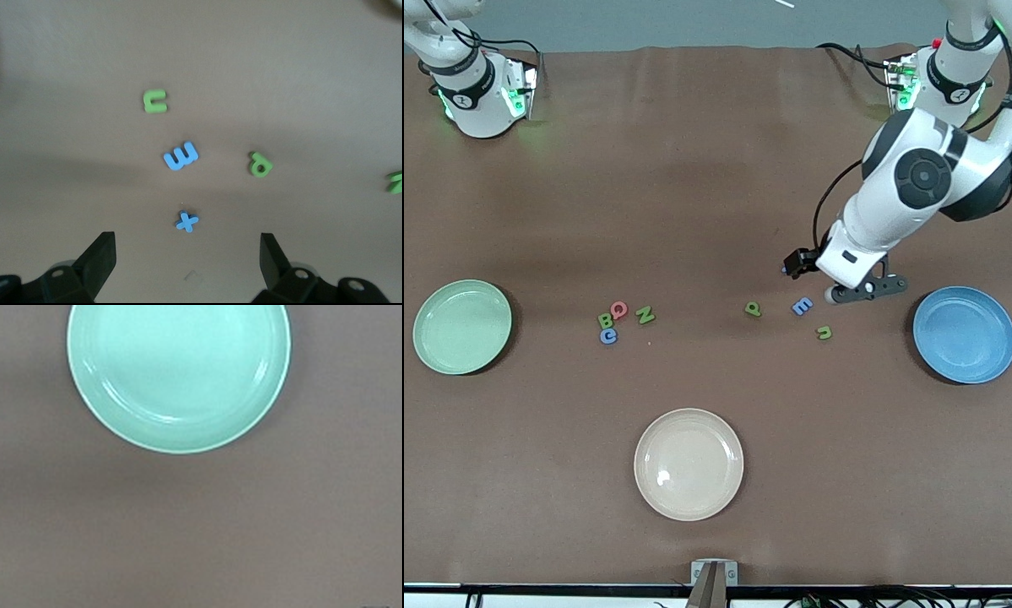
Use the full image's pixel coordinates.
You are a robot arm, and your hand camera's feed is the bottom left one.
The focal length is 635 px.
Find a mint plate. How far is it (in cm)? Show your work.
Pixel: (180, 341)
Opposite edges: (67, 342), (291, 342)
Size in the image = 291 - 67 = 224 px
Real size ≈ 19.9 cm
Distance = focal length * real size / size in the image = 635 * 19.9 / 224 = 56.4 cm
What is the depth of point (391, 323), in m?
0.578
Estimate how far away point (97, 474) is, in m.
0.612
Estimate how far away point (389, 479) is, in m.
0.605
